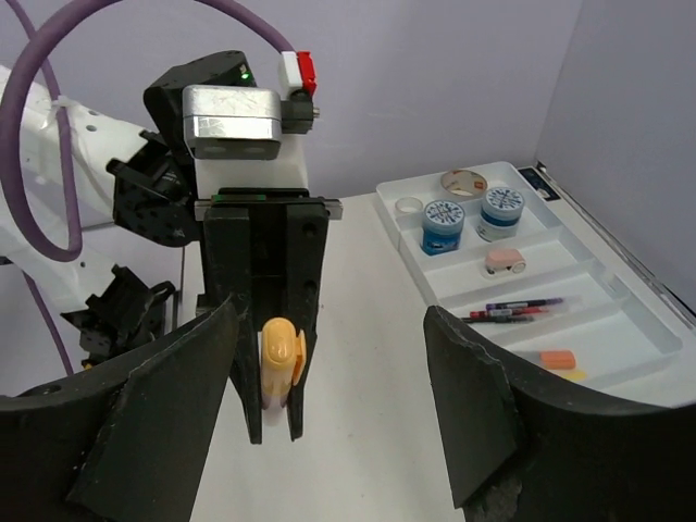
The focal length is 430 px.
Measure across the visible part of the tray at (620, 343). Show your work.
True size ≈ 46.1 cm
Edge pixels: (414, 178), (617, 384)
Apparent size = √((617 - 414)² + (384 - 178)²) = 289 px
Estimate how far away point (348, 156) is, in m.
0.81
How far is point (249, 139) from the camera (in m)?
0.19
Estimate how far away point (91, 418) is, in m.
0.07
